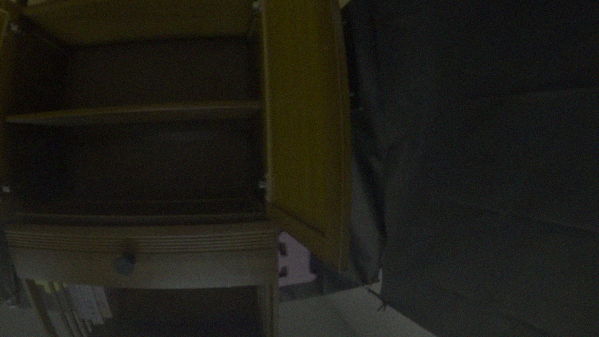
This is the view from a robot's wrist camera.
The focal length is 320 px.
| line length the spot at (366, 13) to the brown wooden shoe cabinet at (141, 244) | 130.0 centimeters |
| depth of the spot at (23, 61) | 48.6 centimeters |
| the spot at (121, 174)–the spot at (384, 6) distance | 124.1 centimeters |
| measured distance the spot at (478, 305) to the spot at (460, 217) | 46.2 centimeters |
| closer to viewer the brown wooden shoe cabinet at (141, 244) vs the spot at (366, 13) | the brown wooden shoe cabinet at (141, 244) |
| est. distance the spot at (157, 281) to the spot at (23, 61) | 65.5 centimeters |
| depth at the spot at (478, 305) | 105.8 centimeters |
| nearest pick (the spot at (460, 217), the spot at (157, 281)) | the spot at (157, 281) |
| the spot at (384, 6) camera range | 114.2 centimeters |
